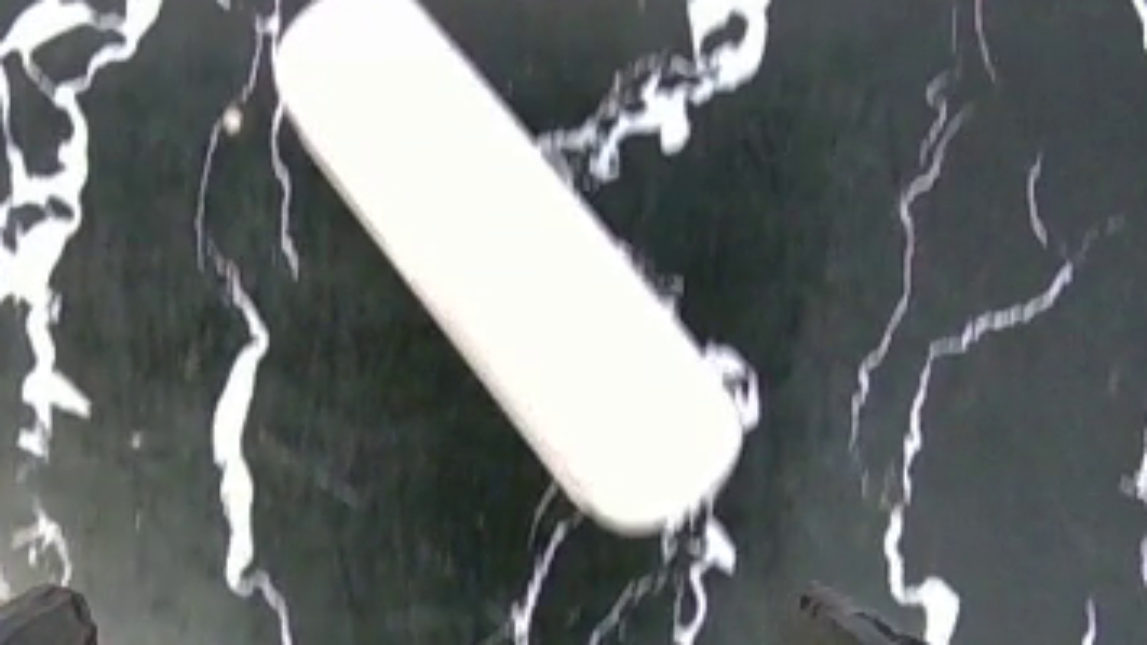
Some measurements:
With the gripper opened to 6 cm, will the white oblong stick at <571, 338> fit between the fingers? Answer yes or no.
yes

how long is the thing, the white oblong stick at <571, 338>
Use centimeters. Just the number.
10.6

